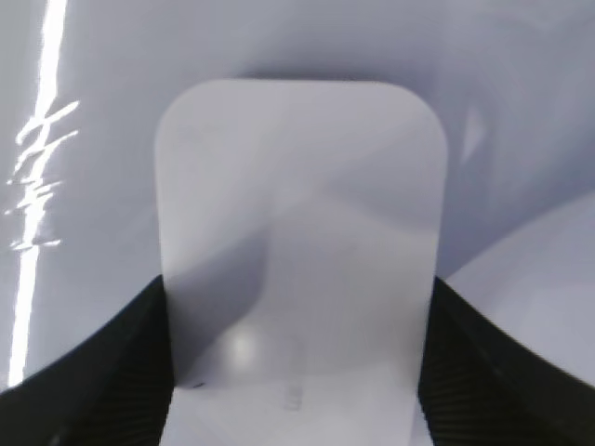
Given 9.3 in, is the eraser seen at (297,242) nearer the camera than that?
Yes

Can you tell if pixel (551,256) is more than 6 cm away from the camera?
Yes

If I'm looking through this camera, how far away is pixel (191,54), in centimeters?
Somewhere near 11.9 cm.

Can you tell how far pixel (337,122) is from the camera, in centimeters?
That's 9.2 cm.

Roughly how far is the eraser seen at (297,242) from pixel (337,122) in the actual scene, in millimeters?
About 27 mm, straight-line.

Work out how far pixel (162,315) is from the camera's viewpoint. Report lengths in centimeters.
Around 9.9 cm.

